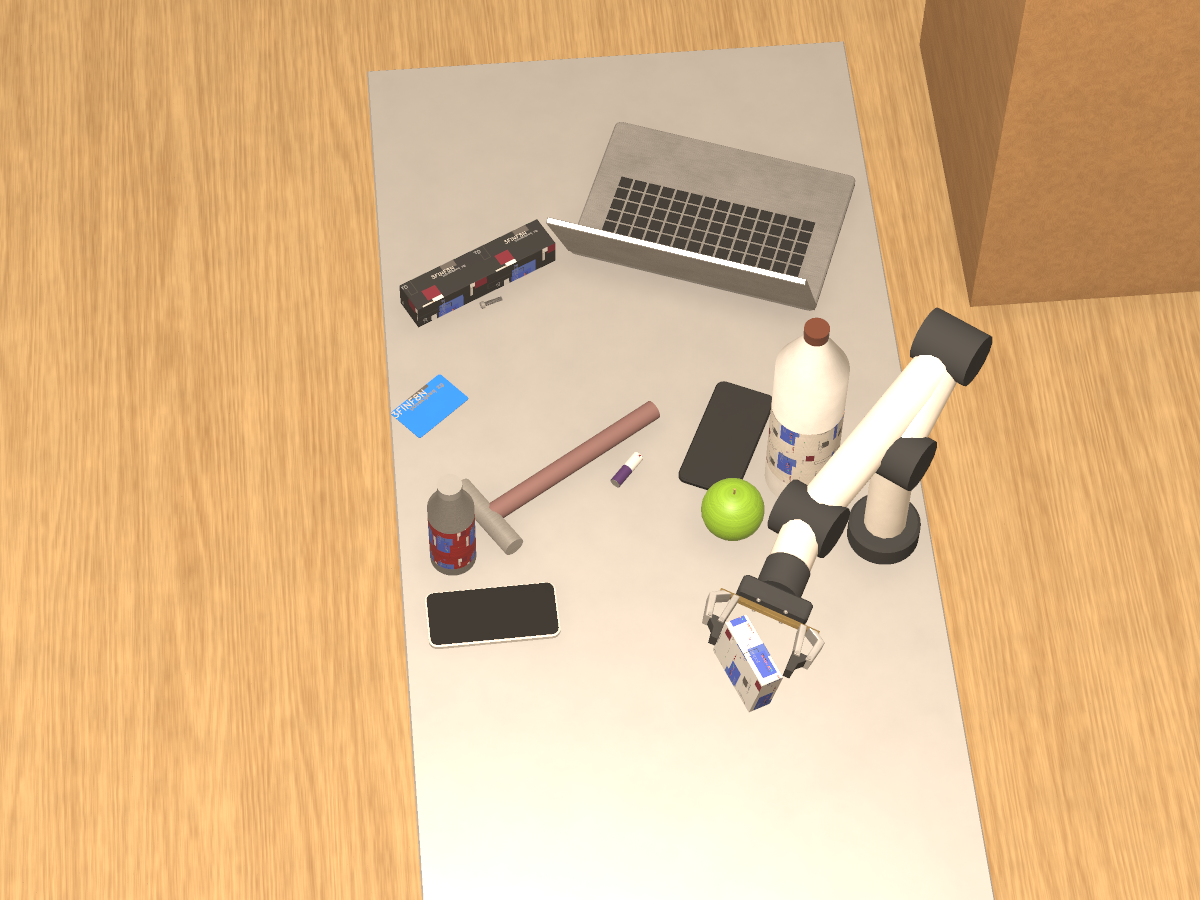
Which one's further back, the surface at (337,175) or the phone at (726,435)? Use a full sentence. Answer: Seen from the camera, of the surface at (337,175) and the phone at (726,435) the further one is the surface at (337,175).
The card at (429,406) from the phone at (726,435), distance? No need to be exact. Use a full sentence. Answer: The card at (429,406) and the phone at (726,435) are 0.4 meters apart.
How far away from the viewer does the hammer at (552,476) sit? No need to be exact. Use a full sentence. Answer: The distance from the camera to the hammer at (552,476) comes out to 3.9 meters.
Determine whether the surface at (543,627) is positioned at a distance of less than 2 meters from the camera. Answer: no
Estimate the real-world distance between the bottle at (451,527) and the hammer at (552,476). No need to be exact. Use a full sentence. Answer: The hammer at (552,476) lies at a distance from the bottle at (451,527) of about 0.2 meters.
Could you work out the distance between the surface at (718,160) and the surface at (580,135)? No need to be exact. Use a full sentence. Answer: Taking depth into account, the surface at (718,160) and the surface at (580,135) are 0.2 meters apart.
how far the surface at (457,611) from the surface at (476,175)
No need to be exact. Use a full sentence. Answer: The distance from the surface at (457,611) to the surface at (476,175) is 0.7 meters.
